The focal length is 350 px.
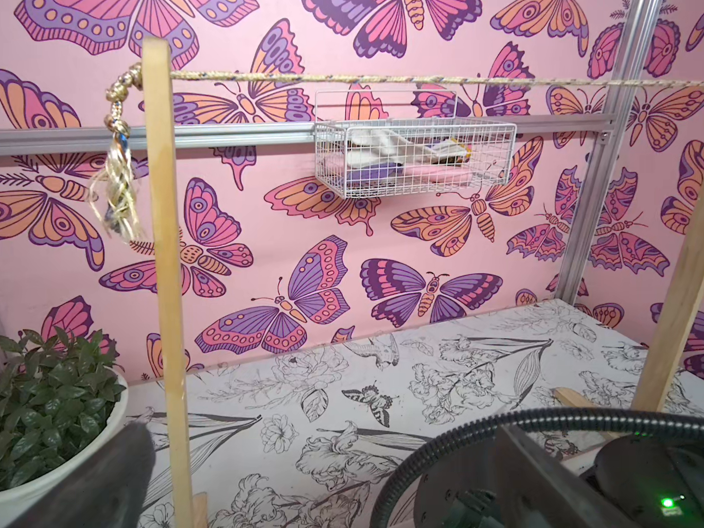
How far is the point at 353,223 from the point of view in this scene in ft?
2.172

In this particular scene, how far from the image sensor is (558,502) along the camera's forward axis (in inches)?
2.96

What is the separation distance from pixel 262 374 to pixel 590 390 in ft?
1.891

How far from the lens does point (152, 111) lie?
0.162m

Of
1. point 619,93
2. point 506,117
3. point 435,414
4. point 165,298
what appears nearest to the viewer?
point 165,298

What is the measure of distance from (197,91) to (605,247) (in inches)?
35.91

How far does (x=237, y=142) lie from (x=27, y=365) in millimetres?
357

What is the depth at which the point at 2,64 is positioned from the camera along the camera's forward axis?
1.258ft

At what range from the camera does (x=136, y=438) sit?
8.7 cm

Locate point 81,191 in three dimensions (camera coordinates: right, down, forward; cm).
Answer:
(-39.3, -9.9, 46.6)

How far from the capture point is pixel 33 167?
0.433 meters

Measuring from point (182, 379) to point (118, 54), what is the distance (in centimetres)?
44.9

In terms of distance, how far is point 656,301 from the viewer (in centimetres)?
77.8

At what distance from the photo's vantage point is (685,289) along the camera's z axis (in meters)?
0.433

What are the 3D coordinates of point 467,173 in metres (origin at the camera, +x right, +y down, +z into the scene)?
(0.161, -0.122, 0.503)

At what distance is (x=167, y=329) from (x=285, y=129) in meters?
0.406

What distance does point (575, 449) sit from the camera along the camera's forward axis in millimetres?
542

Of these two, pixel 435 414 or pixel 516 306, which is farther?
pixel 516 306

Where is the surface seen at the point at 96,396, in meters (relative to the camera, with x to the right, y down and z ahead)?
(-0.274, 0.132, 0.354)

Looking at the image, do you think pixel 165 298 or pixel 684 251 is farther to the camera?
pixel 684 251

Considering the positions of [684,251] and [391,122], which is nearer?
[684,251]

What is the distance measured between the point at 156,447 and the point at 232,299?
0.239 meters

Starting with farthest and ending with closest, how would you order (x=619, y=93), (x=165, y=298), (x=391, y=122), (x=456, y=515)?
(x=619, y=93)
(x=391, y=122)
(x=456, y=515)
(x=165, y=298)
